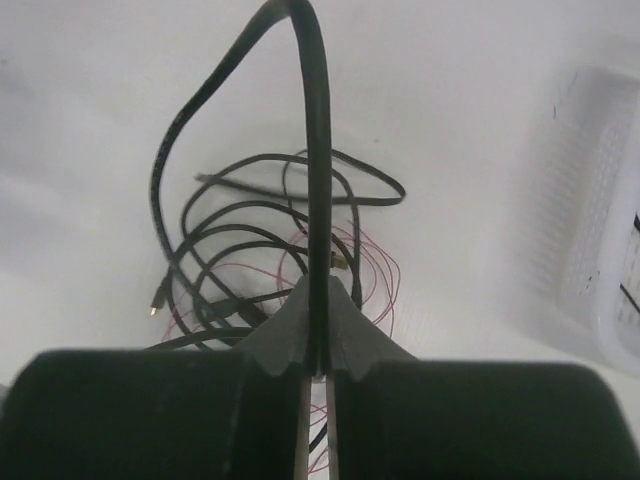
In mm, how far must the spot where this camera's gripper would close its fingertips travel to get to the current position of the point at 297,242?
210

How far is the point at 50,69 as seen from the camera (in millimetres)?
370

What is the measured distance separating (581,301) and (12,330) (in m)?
0.516

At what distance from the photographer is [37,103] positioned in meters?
0.366

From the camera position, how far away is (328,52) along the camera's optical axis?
0.385 m

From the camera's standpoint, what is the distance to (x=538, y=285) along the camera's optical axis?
1.185 ft

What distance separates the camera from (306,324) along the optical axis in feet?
0.318

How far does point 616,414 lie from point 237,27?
0.435 metres

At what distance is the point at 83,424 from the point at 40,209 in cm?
40.5

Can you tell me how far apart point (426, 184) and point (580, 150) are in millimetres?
160

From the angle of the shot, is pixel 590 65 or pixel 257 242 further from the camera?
pixel 590 65

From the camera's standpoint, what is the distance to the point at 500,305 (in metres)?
0.358

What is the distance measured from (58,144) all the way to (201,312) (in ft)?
0.684

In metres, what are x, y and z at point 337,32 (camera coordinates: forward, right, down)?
(0.389, 0.016, -0.214)

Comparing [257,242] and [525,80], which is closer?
[257,242]

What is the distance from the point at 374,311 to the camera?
35.4 centimetres

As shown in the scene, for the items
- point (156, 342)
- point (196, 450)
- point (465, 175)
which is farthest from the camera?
point (465, 175)

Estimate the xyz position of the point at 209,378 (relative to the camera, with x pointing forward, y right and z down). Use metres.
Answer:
(0.033, -0.010, 0.011)

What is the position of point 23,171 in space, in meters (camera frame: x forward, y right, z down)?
(0.358, -0.276, -0.068)

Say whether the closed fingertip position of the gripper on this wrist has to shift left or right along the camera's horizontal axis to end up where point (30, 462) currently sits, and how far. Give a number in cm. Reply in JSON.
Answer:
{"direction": "left", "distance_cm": 2.0}

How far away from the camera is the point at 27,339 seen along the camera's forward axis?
342mm

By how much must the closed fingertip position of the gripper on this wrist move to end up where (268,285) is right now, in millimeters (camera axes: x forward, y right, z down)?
(204, -46, 19)

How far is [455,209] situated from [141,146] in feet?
0.989

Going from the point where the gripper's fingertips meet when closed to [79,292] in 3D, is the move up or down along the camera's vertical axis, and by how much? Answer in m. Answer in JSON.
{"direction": "down", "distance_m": 0.025}

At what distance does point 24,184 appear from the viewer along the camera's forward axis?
0.357 metres

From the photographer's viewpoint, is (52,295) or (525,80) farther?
(525,80)

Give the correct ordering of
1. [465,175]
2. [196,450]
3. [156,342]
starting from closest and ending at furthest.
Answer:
[196,450]
[156,342]
[465,175]
